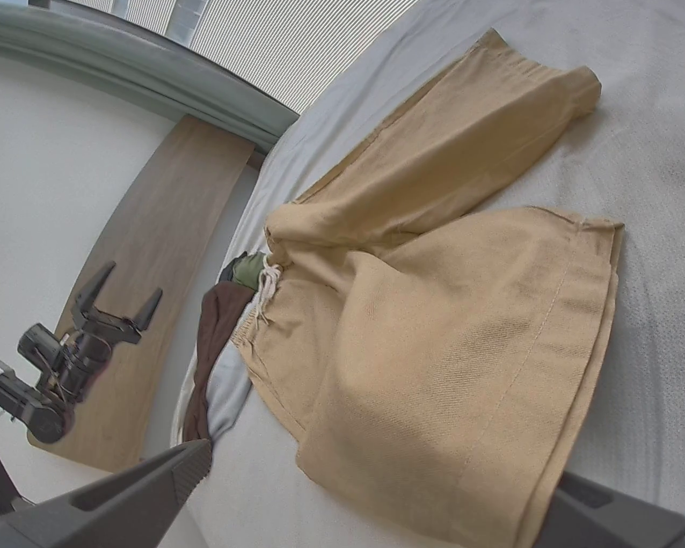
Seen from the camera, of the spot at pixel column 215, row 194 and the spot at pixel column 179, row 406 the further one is the spot at pixel column 215, row 194.
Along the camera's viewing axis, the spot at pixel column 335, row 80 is 96.1 centimeters out.
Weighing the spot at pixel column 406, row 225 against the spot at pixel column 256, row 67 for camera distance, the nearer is the spot at pixel column 406, row 225.
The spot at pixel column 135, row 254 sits 86.8 centimeters from the camera.
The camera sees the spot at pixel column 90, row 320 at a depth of 27.7 centimeters.
